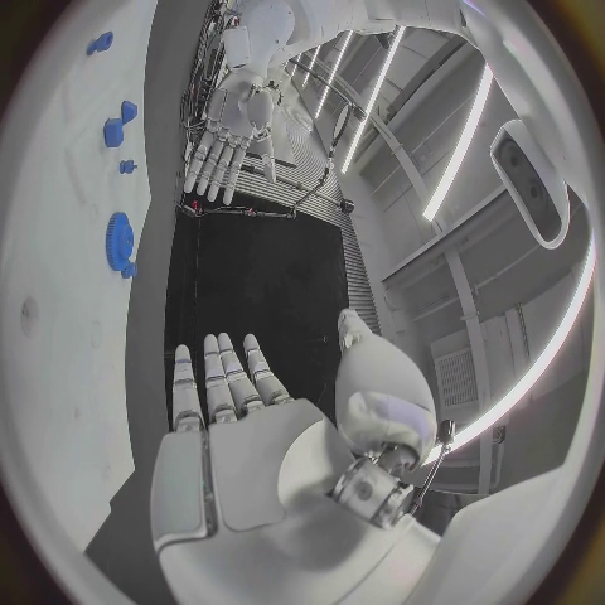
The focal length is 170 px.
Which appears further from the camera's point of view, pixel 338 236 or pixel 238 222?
pixel 338 236

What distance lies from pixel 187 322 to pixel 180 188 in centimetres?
56.9

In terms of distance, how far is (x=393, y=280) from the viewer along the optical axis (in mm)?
2229

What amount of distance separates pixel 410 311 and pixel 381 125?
8.184 ft

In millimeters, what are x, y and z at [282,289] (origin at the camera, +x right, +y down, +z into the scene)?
(-97, -74, 1207)

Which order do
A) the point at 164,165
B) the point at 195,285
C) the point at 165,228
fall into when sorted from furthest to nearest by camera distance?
1. the point at 195,285
2. the point at 165,228
3. the point at 164,165

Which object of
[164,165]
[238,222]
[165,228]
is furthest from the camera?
[238,222]

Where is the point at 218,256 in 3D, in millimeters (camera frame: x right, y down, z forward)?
(-496, -233, 1003)

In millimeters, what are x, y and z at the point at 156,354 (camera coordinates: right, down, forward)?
(-394, 119, 377)

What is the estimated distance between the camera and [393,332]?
2.08m

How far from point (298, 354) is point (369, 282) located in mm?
1333

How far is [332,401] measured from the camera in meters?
1.19

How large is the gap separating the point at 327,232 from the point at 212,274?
1.10 metres

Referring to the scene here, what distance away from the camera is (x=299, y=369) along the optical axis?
1.14 m

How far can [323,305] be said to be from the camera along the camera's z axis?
1390 mm

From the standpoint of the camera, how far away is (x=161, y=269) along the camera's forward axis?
0.45 metres

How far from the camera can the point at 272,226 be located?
49.40 inches

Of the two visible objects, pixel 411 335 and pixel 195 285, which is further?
pixel 411 335

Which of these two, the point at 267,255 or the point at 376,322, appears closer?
the point at 267,255

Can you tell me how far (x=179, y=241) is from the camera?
0.88 m

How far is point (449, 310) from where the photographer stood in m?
1.78

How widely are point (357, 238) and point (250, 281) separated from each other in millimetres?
1625

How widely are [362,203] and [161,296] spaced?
9.783ft
